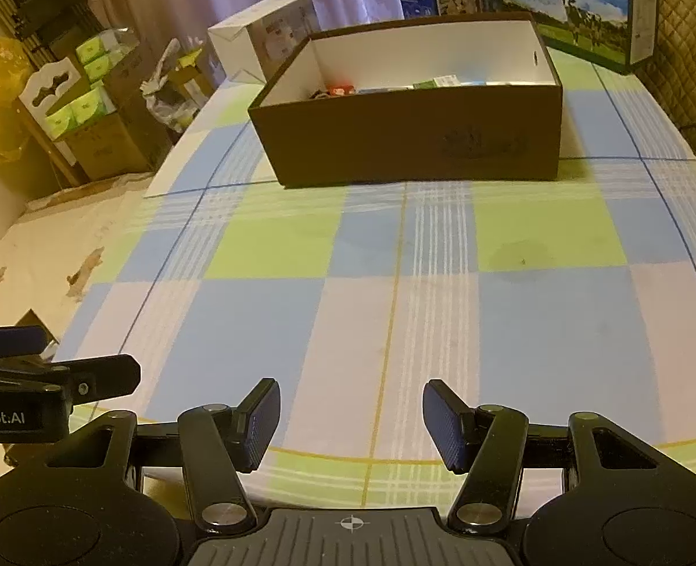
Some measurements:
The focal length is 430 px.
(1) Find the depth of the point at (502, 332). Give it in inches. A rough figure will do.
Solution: 13 inches
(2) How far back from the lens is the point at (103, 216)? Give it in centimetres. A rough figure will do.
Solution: 119 centimetres
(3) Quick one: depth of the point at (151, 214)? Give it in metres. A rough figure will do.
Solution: 0.59 metres
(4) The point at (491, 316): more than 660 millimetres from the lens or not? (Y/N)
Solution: N
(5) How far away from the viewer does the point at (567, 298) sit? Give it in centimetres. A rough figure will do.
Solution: 34 centimetres
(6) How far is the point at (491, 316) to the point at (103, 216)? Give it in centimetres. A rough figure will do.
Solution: 124 centimetres
